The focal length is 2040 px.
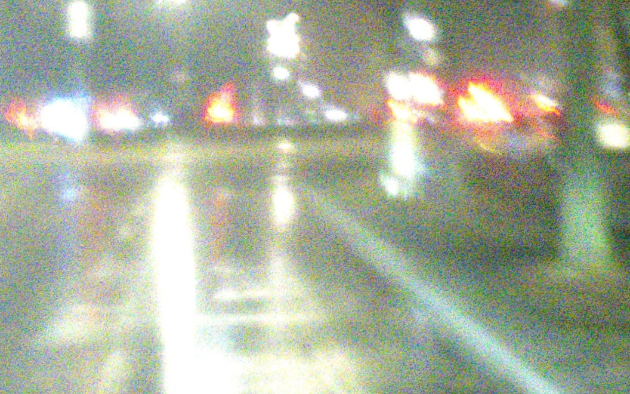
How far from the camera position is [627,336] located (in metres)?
14.1

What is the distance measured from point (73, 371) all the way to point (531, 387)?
288cm

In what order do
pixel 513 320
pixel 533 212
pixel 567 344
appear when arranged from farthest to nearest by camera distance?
pixel 533 212 → pixel 513 320 → pixel 567 344

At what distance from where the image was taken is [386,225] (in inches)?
1106

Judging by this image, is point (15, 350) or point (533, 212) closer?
point (15, 350)

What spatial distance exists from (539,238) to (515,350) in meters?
11.6

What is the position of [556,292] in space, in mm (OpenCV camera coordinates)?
(2017, 790, 17211)

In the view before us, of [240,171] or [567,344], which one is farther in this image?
[240,171]

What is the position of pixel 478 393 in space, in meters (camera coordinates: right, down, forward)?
(0.98, 1.17, 12.32)

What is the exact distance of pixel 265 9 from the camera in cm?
5380

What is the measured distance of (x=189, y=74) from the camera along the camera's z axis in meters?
53.9

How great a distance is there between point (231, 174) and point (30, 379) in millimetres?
41377

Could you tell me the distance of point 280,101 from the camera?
5386 cm

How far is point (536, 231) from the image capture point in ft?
85.3

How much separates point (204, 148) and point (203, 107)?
3.64ft

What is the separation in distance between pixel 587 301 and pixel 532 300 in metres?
0.61

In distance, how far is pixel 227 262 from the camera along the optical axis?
54.4 meters

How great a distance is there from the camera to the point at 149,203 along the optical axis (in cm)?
5402

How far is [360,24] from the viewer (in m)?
53.7

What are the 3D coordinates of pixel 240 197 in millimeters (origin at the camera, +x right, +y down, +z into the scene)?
(-1979, 23, 54014)

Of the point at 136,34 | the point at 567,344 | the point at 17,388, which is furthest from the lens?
the point at 136,34

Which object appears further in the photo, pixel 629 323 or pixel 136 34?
pixel 136 34

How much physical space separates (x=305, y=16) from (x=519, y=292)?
37170 millimetres
